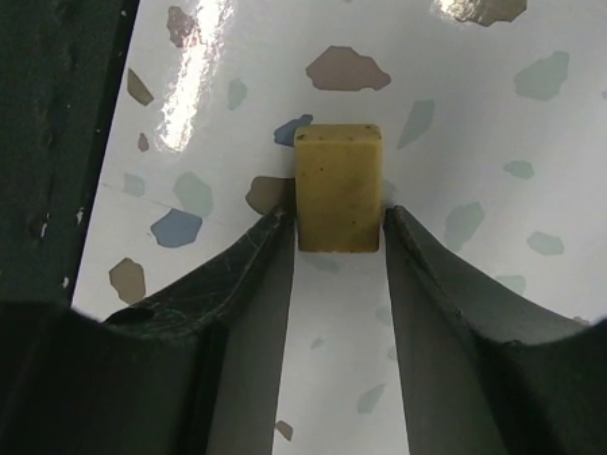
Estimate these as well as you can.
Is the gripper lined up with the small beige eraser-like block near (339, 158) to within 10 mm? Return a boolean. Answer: false
